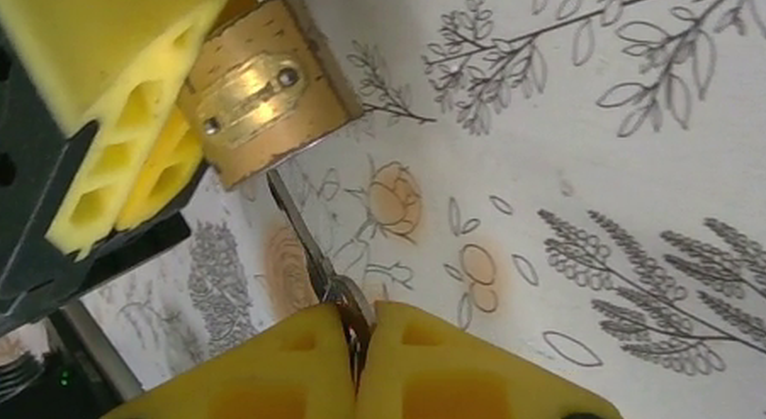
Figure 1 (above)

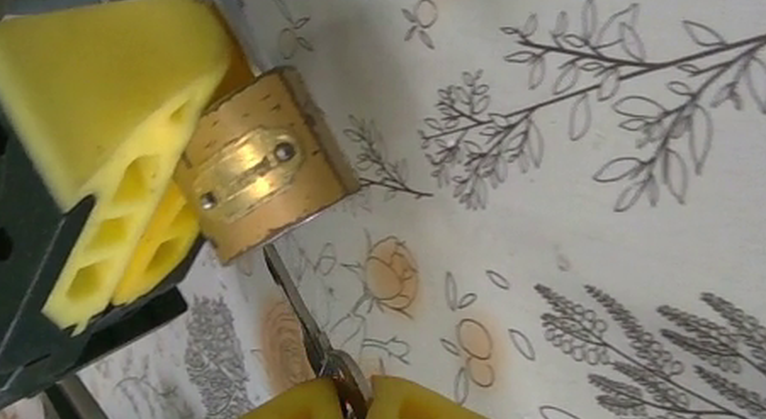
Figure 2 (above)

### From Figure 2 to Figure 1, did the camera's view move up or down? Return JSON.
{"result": "down"}

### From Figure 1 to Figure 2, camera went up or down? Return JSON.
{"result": "up"}

